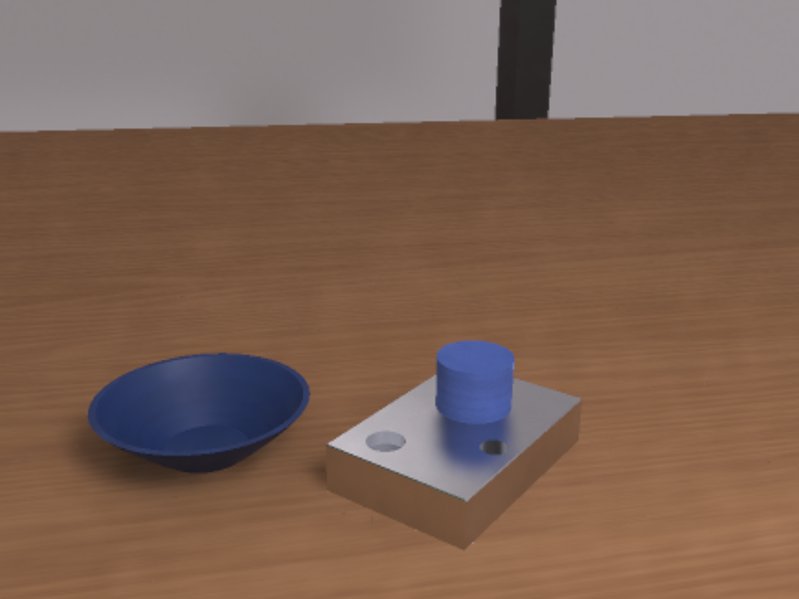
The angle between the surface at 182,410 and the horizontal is 41 deg.
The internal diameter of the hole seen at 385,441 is 0.7 inches.
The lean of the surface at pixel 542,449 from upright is 1 deg.
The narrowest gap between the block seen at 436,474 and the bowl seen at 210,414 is 0.7 inches.
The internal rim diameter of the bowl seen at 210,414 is 3.5 inches.
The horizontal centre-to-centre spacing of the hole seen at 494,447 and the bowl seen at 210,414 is 5.2 inches.
